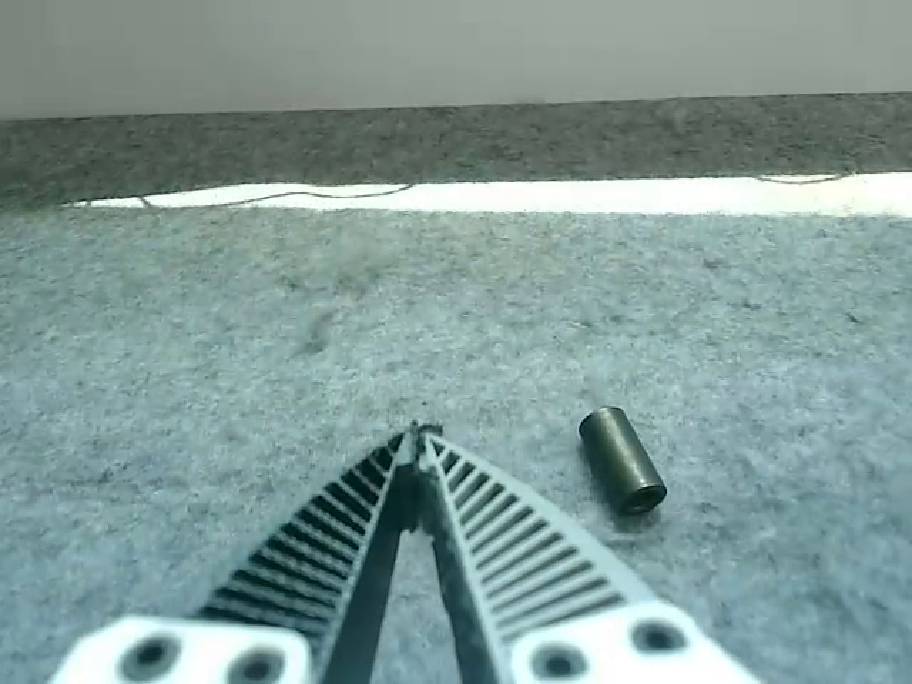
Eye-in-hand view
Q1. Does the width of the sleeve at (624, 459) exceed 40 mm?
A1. No

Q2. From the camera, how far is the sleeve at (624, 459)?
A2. Looks like 216 mm.

